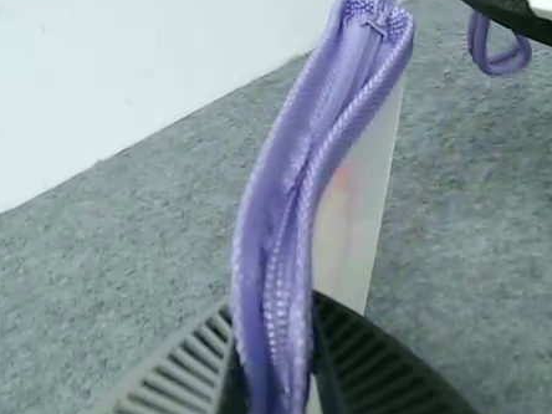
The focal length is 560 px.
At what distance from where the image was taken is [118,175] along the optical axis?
0.508 m

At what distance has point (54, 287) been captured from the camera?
1.405 feet

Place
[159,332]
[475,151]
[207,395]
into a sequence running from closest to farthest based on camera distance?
[207,395] → [159,332] → [475,151]

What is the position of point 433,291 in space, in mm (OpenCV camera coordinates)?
(95, 51, 333)

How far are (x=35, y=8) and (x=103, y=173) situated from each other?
145 mm

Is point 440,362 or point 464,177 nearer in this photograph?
point 440,362

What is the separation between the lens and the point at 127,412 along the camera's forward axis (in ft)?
0.298

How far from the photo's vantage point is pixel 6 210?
0.517m

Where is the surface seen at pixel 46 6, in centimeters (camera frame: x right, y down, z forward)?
(-17.8, -15.6, 45.1)

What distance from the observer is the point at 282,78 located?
550 millimetres

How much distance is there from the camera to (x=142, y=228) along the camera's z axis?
450 mm

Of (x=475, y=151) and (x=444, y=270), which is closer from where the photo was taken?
(x=444, y=270)

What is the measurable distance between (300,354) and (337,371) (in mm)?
11

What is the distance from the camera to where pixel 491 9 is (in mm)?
200

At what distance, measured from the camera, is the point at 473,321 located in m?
0.312

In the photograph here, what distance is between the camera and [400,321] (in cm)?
32.5

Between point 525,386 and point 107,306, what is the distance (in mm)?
272

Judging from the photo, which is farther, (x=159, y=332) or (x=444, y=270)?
(x=159, y=332)

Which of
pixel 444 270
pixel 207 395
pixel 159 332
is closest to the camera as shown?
pixel 207 395

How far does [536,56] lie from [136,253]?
36.6cm

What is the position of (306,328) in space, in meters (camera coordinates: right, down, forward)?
(0.006, 0.024, 0.112)

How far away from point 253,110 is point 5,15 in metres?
0.209

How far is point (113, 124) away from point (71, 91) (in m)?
0.047
